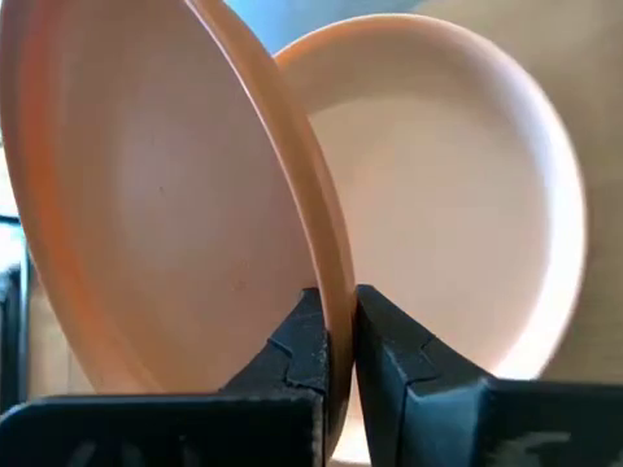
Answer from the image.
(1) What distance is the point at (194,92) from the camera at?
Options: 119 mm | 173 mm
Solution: 119 mm
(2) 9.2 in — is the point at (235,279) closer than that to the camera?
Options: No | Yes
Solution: Yes
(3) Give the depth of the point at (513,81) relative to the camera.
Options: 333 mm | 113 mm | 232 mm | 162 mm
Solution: 162 mm
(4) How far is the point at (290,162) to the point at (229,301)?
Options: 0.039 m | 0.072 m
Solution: 0.072 m
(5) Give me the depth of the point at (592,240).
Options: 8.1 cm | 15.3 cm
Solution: 15.3 cm
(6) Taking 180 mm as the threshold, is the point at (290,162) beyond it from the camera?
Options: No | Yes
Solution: No
